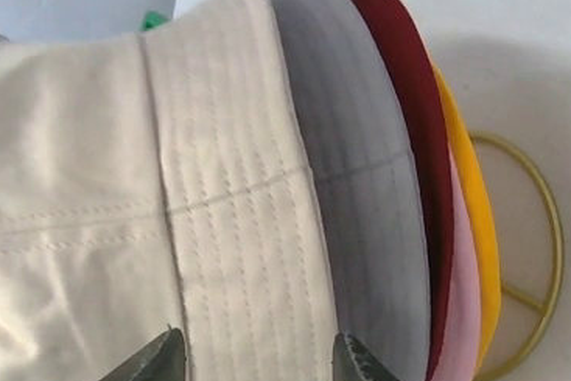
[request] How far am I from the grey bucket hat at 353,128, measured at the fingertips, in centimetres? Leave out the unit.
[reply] 8.8
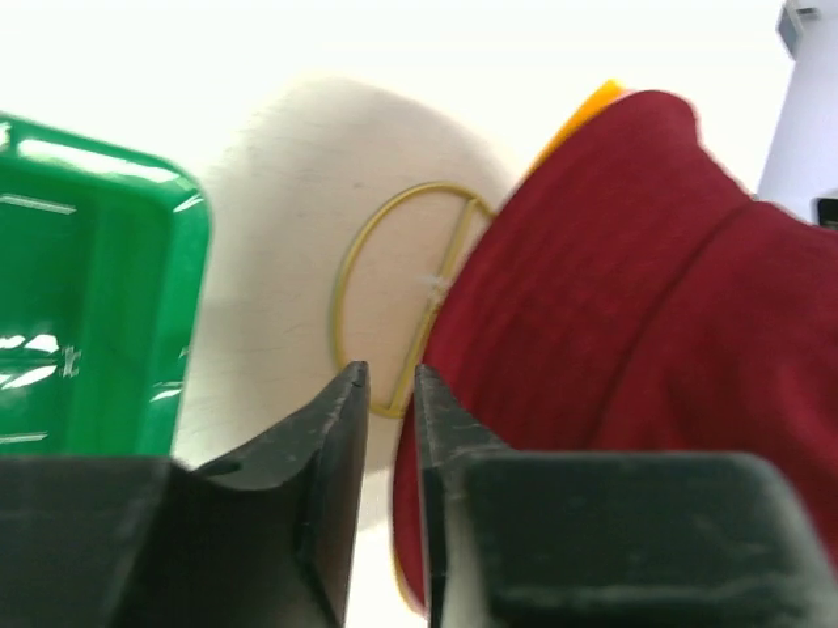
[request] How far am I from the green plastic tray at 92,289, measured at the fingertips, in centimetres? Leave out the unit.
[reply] 11.0
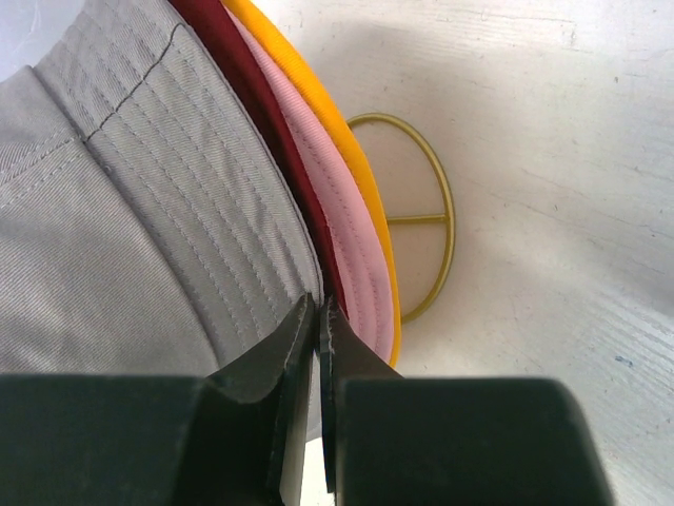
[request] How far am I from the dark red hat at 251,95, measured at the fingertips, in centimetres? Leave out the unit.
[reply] 7.6
